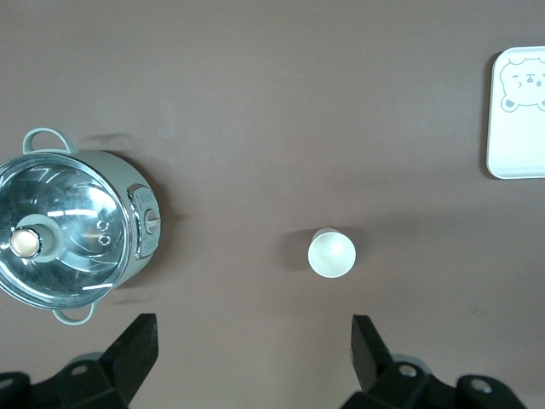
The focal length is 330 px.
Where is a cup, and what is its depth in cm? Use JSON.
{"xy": [332, 251], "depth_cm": 55.2}
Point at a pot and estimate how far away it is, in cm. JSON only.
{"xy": [80, 219], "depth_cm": 55.6}
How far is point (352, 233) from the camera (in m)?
0.617
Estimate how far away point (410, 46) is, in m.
0.565
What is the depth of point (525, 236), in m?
0.611
